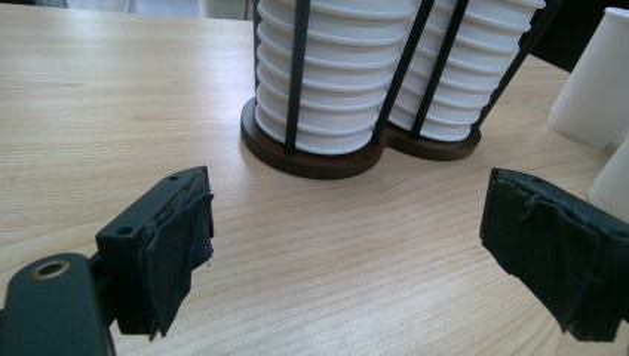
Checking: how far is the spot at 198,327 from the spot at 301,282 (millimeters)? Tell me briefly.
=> Around 47 millimeters, point to point.
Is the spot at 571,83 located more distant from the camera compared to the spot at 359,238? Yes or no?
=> yes
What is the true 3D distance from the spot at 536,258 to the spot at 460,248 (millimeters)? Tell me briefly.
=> It's about 108 millimeters.
